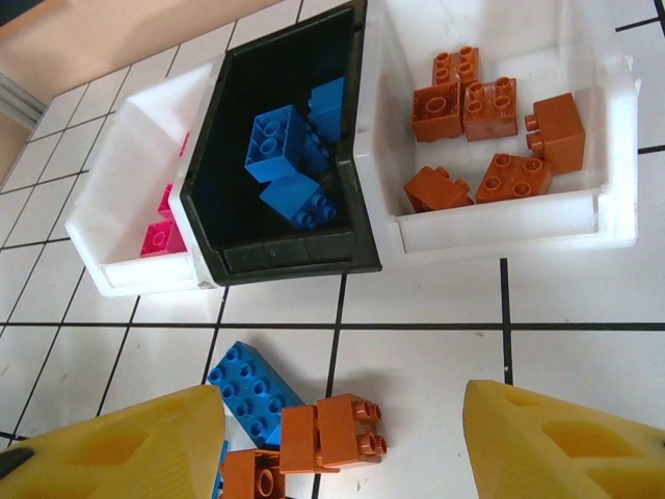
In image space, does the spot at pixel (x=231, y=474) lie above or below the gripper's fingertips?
Below

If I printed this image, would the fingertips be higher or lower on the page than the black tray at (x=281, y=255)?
Lower

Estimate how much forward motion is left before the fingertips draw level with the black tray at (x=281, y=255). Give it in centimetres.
~16.1 centimetres

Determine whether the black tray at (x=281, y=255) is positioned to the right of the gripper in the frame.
No

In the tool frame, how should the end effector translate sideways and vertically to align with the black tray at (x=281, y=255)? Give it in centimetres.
Left 3.5 centimetres, then down 4.3 centimetres

